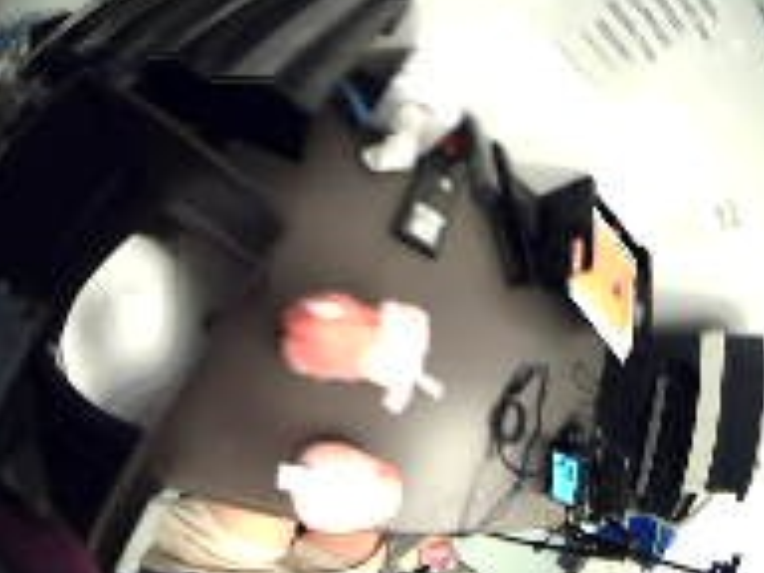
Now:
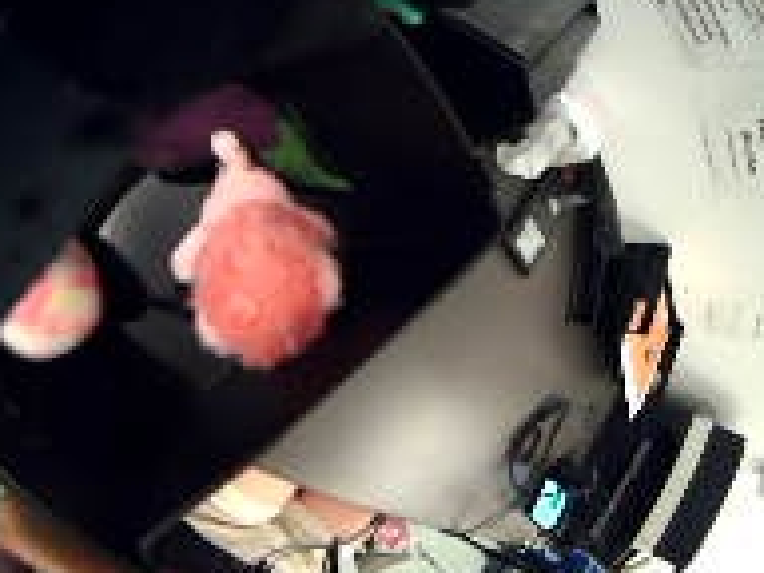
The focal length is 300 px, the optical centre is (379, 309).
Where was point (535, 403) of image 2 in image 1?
[504, 380]
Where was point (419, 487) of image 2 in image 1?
[410, 498]
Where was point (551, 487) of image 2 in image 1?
[558, 459]
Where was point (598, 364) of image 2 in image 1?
[570, 319]
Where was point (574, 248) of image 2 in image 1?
[486, 214]
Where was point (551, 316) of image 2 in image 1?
[488, 289]
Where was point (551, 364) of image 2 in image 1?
[511, 336]
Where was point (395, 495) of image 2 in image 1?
[391, 511]
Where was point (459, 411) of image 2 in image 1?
[417, 412]
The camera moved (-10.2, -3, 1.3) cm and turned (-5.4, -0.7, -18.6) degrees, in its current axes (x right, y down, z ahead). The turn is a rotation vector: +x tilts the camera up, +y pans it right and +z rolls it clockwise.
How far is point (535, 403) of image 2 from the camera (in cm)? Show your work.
In image 1: (504, 380)
Lens distortion: too large to triangulate
Depth ≈ 48.7 cm
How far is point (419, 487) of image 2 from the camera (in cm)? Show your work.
In image 1: (410, 498)
Lens distortion: too large to triangulate
Depth ≈ 40.5 cm
